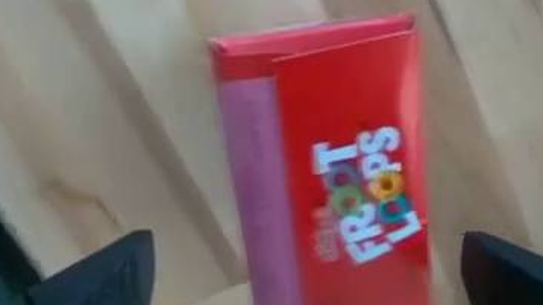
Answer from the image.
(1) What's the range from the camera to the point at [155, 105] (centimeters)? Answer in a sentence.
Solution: Along the camera's viewing axis, the point at [155, 105] is 22.6 cm out.
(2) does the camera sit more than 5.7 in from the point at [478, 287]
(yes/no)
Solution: No
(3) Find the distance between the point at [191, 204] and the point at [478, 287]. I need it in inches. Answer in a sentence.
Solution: The direct distance between the point at [191, 204] and the point at [478, 287] works out to 6.3 in.
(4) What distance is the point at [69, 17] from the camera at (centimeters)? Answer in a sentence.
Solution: The camera is separated from the point at [69, 17] by 21.7 cm.
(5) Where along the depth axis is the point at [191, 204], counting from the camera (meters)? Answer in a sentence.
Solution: The point at [191, 204] lies at roughly 0.238 m from the camera.
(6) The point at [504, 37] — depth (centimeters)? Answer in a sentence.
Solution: The point at [504, 37] sits 21.3 cm from the camera.
